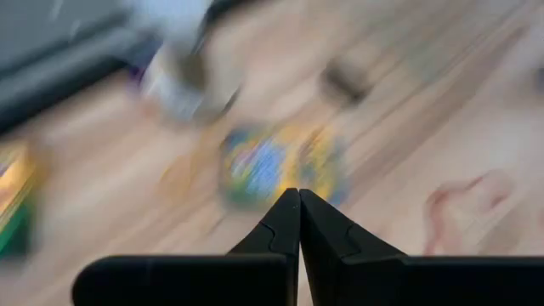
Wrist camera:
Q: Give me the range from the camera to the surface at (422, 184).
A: roughly 28.8 centimetres
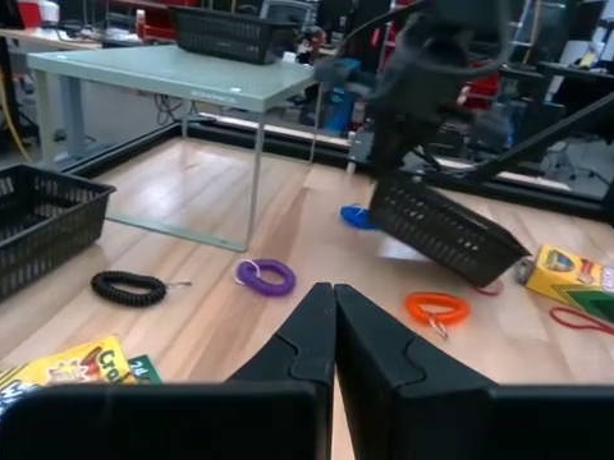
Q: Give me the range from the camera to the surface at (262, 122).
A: roughly 36.2 centimetres
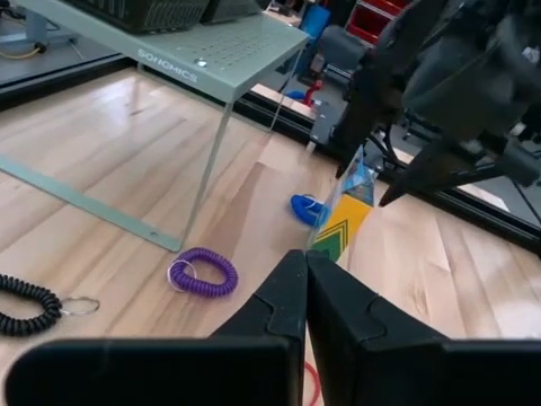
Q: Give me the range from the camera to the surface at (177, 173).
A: roughly 39.8 centimetres
